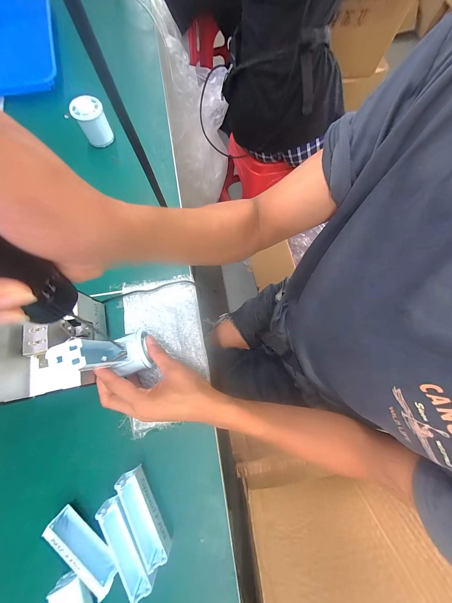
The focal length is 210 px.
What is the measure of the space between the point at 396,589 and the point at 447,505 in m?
0.138

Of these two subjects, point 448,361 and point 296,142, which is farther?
point 296,142

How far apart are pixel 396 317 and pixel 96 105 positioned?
578 mm

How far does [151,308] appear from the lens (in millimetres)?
355

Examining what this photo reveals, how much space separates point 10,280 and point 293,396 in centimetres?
47.7

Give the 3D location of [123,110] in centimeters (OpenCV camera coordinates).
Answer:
(-6.3, -11.6, 12.8)

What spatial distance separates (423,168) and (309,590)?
1.434 feet

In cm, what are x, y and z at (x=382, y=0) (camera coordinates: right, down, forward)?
(55.8, -107.7, 75.3)

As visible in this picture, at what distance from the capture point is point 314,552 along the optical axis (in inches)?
10.37

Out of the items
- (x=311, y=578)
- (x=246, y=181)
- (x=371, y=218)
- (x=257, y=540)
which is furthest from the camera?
(x=246, y=181)

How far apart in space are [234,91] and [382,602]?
3.551 ft

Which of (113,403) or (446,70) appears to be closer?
(446,70)

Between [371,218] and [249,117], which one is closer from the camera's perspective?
[371,218]

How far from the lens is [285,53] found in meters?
0.516

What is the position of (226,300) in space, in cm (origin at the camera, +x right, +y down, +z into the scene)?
(0.3, -0.6, 107.5)

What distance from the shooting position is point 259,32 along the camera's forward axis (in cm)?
56.9

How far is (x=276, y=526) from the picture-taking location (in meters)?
0.289

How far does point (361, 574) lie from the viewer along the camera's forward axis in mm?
244

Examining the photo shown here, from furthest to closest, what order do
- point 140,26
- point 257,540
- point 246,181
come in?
point 246,181, point 140,26, point 257,540

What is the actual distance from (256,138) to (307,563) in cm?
96.1

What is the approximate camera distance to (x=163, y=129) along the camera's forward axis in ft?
1.485

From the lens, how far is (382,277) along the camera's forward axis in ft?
0.699

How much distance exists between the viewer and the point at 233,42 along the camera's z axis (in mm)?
623
